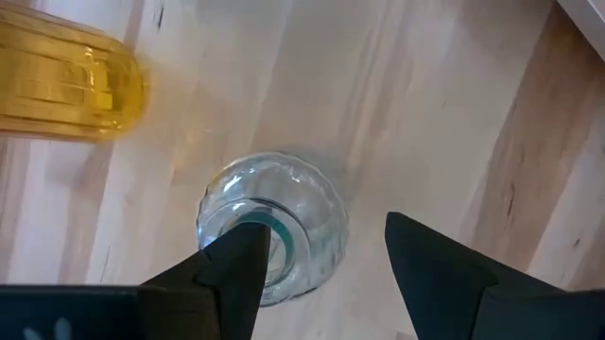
forward gap from fingertips along the gripper's pointing direction to the amber vase: 6 cm.
left-right and up-down from the gripper axis to the amber vase: 13 cm left / 4 cm up.
